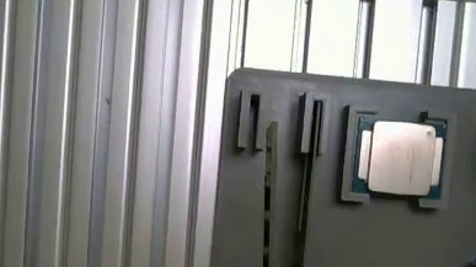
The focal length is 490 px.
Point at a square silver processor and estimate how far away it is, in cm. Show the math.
Location: (401, 169)
Edges: (402, 195), (406, 122)
Span in pixels = √((406 − 402)² + (195 − 122)²) = 73 px
True span ≈ 4.3 cm
Depth = focal length × true span / span in pixels = 490 × 4.3 / 73 = 28.9 cm
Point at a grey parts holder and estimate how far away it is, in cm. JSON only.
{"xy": [314, 259], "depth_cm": 30.1}
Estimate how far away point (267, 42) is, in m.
0.30
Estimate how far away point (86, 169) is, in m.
0.30
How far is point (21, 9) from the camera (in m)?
0.30
